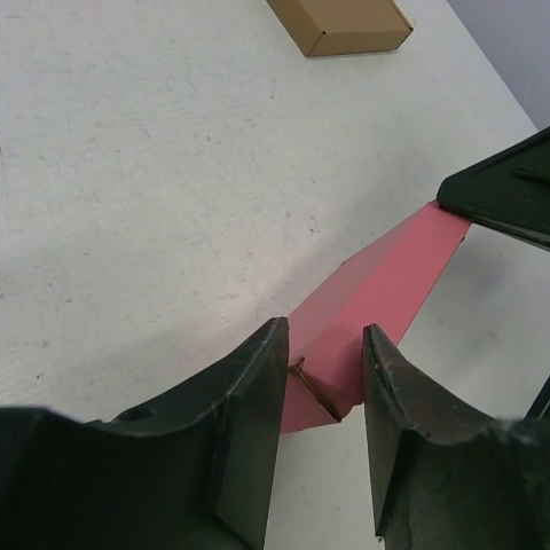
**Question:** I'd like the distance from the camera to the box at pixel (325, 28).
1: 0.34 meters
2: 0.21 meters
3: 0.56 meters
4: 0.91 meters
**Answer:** 1

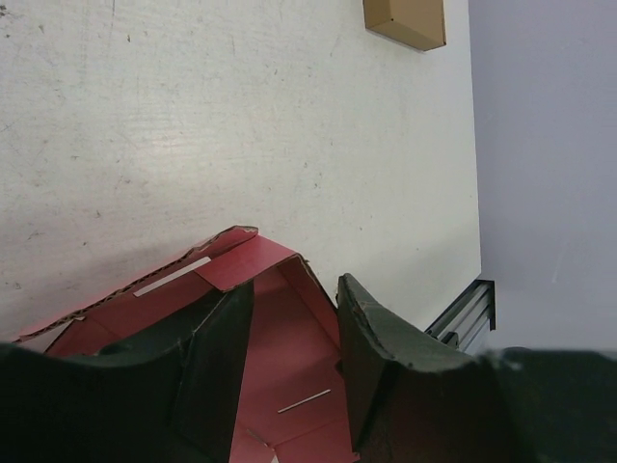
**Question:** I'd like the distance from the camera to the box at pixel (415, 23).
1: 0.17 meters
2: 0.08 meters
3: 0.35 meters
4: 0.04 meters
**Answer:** 3

